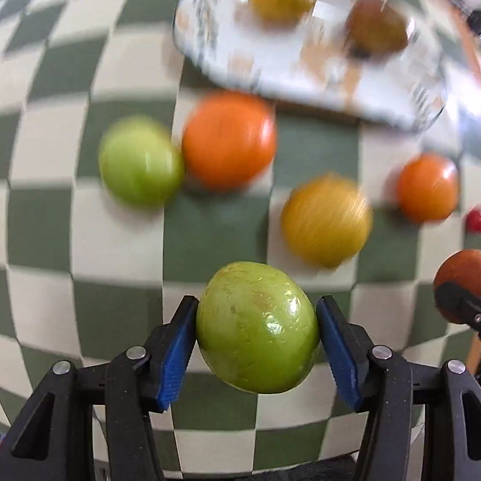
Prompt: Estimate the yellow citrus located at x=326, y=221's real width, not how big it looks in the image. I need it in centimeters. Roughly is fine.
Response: That'd be about 6 cm.

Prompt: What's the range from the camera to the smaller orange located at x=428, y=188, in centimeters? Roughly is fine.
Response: It's about 18 cm away.

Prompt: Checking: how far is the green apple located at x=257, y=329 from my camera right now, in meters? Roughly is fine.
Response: It's roughly 0.09 m from the lens.

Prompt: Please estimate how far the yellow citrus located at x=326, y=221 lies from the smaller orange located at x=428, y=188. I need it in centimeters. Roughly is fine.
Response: approx 11 cm

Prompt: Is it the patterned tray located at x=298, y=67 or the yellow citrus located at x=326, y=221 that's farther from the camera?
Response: It's the patterned tray.

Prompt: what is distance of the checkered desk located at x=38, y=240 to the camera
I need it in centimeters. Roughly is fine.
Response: About 16 cm from the camera.

